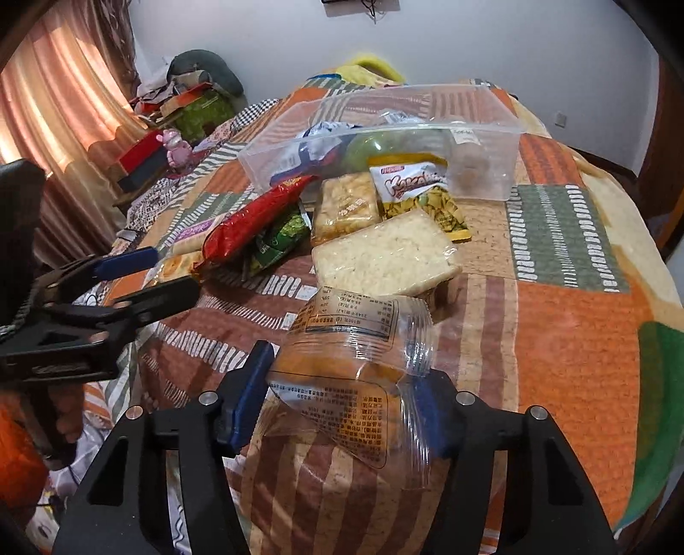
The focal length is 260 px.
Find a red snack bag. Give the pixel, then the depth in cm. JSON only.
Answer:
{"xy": [252, 222], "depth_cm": 17.9}

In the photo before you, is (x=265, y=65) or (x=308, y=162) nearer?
(x=308, y=162)

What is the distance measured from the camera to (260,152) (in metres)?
0.216

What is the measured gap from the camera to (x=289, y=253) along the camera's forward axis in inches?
8.33

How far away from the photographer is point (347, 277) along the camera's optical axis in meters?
0.140

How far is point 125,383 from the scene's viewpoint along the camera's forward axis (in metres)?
0.195

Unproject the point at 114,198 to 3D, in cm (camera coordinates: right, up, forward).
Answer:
(-108.3, 41.7, 91.1)

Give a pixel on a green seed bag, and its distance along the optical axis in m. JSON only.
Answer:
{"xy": [282, 238], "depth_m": 0.195}

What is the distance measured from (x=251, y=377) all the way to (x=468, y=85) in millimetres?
356

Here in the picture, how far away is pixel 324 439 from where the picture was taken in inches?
4.28

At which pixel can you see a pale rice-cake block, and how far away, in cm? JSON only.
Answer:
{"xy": [385, 257], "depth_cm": 14.0}

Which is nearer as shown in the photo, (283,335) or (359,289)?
(359,289)

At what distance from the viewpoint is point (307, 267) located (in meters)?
0.199

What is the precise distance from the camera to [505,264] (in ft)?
0.493

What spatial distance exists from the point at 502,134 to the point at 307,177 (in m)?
0.159

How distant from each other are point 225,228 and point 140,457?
0.512ft

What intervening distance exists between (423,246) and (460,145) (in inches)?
4.00

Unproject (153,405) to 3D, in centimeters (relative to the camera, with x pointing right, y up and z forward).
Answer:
(-14.8, -10.0, 16.1)

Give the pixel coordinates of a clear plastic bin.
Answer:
(484, 128)

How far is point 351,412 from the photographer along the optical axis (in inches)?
3.28

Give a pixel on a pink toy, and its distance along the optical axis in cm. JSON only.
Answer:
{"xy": [176, 146], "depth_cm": 89.4}
